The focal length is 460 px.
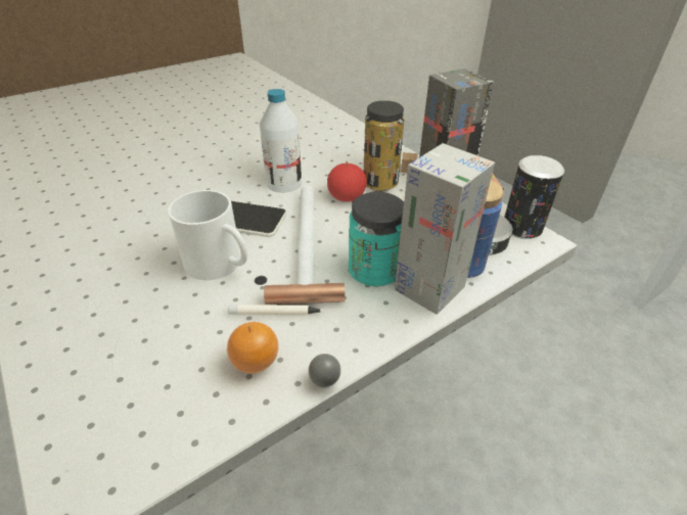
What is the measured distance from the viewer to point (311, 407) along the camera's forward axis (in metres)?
0.525

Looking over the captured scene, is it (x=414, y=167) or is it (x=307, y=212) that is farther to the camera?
(x=307, y=212)

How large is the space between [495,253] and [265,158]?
43.1 centimetres

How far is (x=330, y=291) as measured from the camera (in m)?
0.632

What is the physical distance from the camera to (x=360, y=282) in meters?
0.671

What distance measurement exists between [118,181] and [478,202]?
69.1 cm

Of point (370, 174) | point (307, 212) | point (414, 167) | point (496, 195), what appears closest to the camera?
point (414, 167)

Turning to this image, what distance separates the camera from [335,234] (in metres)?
0.769

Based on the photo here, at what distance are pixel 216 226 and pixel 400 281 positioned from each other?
0.870 feet

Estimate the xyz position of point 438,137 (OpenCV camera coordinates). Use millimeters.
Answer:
(161, -205, 787)

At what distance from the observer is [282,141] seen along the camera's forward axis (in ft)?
2.622

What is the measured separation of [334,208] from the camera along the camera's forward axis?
2.710 feet

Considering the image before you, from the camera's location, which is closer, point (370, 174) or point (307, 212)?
point (307, 212)

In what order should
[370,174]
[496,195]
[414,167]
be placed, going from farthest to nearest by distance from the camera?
[370,174], [496,195], [414,167]

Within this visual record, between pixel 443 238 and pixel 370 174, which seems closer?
pixel 443 238

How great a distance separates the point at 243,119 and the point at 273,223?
45.4 centimetres

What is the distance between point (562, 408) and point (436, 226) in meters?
1.269

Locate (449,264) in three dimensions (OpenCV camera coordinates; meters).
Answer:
(0.132, 0.008, 0.578)

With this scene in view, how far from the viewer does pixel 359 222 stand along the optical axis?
24.04 inches

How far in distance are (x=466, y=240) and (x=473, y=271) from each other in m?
0.100

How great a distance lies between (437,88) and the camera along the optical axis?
0.751 metres

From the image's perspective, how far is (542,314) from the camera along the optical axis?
1.847 metres

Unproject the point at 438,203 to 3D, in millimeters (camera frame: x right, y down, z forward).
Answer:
(109, -62, 534)
